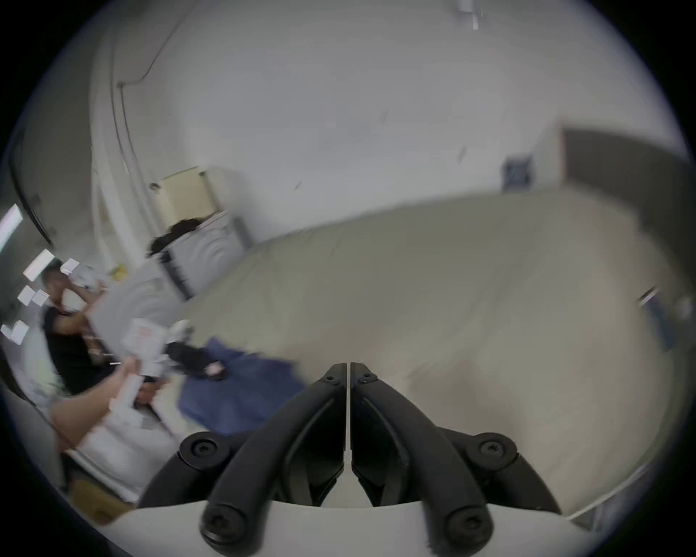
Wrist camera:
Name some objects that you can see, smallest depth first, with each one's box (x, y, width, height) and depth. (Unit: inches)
white plastic cabinet: [167, 212, 77, 84]; 45.9 in
beige box: [154, 167, 65, 61]; 46.3 in

